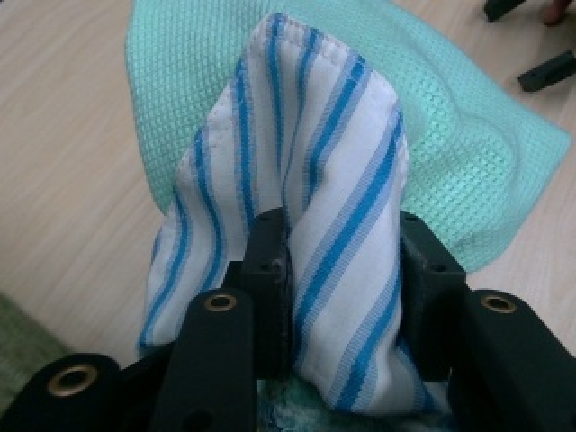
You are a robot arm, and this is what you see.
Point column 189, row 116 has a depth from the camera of 0.121 m.
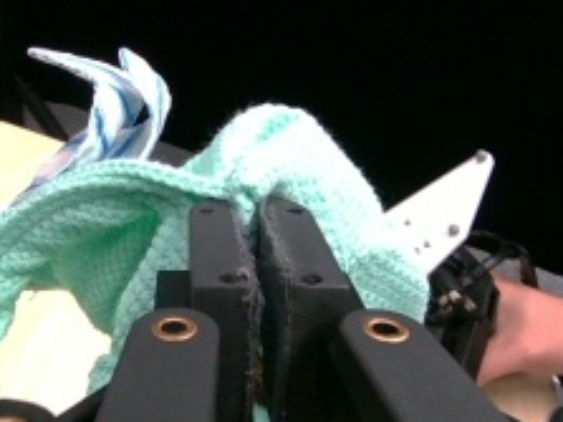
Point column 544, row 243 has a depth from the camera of 1.208 m.
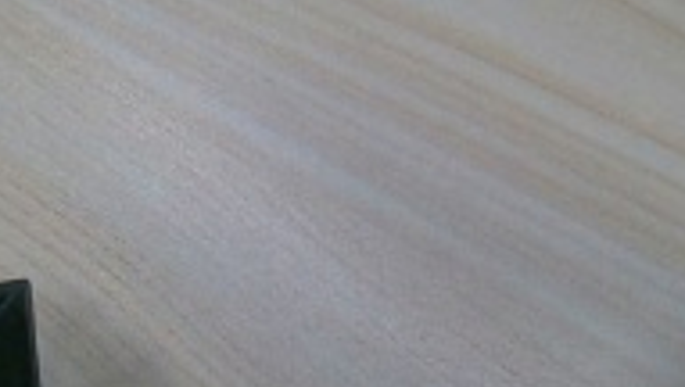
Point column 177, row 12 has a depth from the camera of 0.135 m.
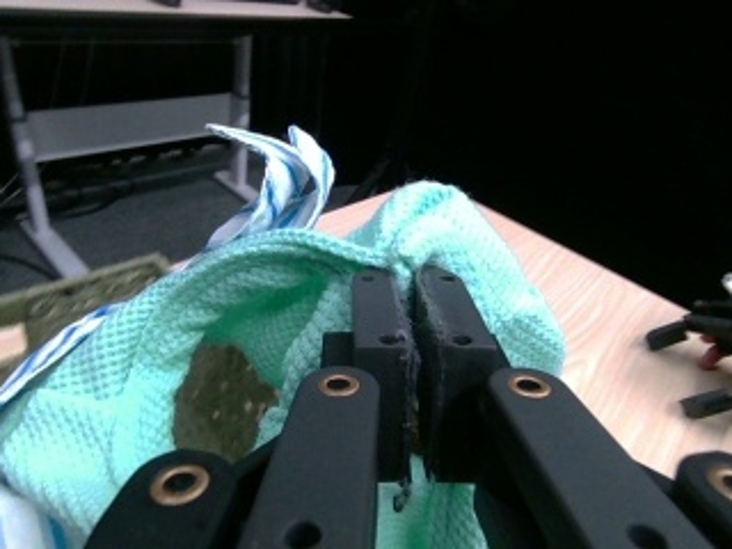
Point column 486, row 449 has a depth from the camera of 0.077 m.
